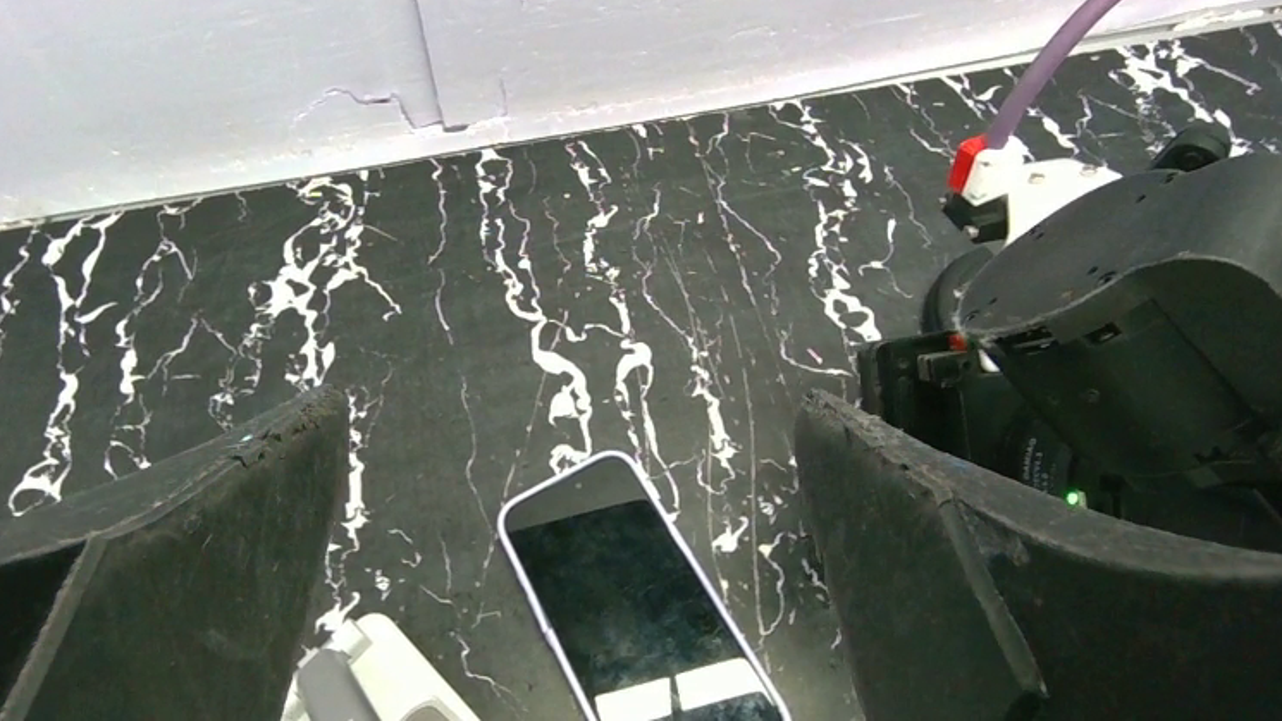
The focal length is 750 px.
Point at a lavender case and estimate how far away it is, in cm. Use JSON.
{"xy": [641, 601], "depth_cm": 33.6}
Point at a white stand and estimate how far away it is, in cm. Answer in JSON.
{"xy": [367, 678], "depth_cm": 32.2}
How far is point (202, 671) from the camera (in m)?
0.09
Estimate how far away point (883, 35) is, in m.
0.52
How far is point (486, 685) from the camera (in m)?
0.33
